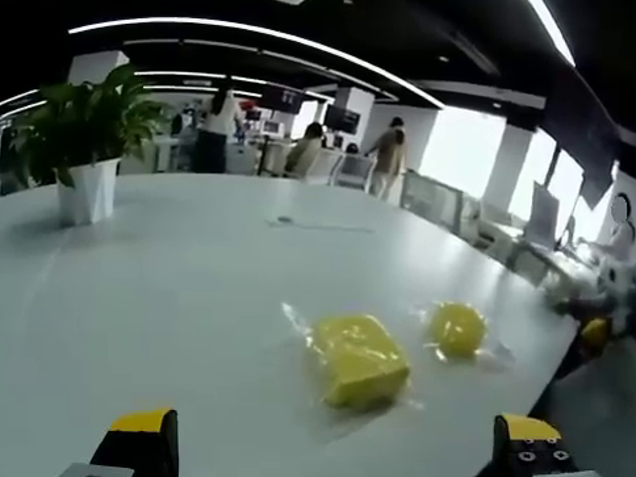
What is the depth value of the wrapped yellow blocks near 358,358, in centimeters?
22.5 cm from the camera.
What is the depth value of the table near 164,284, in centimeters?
28.1 cm from the camera.
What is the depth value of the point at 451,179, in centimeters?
361.2 cm from the camera.
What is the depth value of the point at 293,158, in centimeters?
262.5 cm from the camera.
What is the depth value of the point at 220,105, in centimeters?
233.6 cm from the camera.
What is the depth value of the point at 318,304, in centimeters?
32.2 cm from the camera.
